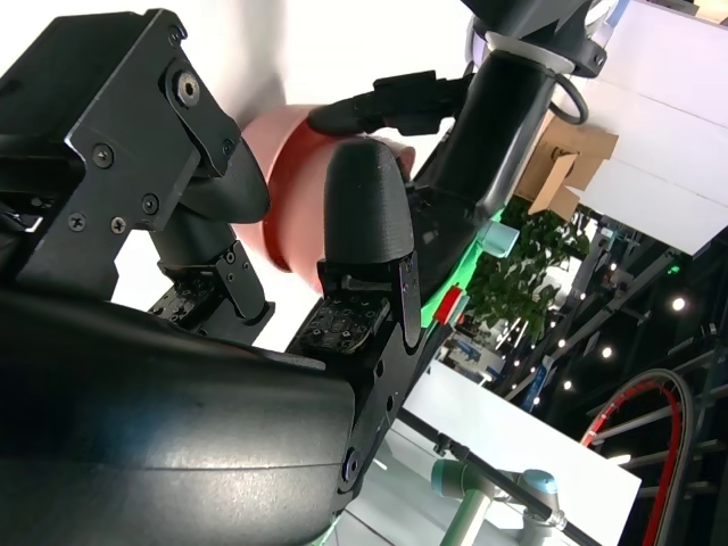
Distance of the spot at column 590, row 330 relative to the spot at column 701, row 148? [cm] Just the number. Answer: 339
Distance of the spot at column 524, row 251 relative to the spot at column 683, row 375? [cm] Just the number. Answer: 183
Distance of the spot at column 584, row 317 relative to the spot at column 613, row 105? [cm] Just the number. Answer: 357
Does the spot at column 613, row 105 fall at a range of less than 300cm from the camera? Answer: Yep.
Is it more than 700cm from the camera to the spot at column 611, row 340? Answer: Nope.
